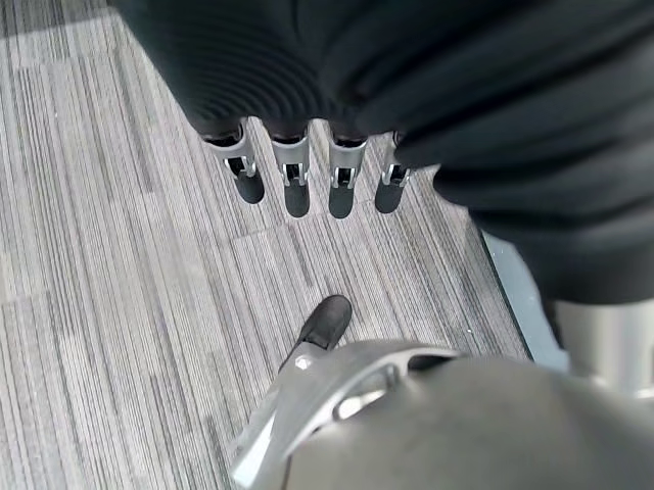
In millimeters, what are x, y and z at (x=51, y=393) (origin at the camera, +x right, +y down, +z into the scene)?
(-412, 188, 460)

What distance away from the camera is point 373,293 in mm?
556

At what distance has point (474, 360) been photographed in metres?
0.097

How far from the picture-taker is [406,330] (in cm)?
54.7

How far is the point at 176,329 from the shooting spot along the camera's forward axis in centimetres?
50.3

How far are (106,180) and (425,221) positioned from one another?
56.2cm

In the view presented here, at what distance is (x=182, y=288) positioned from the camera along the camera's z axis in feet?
1.700

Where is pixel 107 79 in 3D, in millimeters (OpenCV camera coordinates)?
(-419, -339, 584)

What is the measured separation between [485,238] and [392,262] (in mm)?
172

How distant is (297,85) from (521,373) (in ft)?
0.291

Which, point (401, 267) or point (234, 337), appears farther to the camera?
point (401, 267)

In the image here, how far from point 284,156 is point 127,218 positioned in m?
0.509

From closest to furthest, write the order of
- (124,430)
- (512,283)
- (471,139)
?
(471,139), (124,430), (512,283)

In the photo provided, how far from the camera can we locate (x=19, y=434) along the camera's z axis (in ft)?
1.452

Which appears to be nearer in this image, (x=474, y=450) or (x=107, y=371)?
(x=474, y=450)

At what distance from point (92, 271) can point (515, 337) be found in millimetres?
712

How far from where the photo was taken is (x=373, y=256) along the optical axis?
57.1cm

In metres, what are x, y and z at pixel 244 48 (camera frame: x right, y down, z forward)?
(-0.018, -0.042, 0.063)

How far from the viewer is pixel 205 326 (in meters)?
0.510

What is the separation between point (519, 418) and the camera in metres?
0.067

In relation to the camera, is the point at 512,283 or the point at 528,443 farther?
the point at 512,283

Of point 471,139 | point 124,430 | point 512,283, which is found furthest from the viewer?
point 512,283

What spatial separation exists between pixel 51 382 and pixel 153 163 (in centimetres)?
37.4
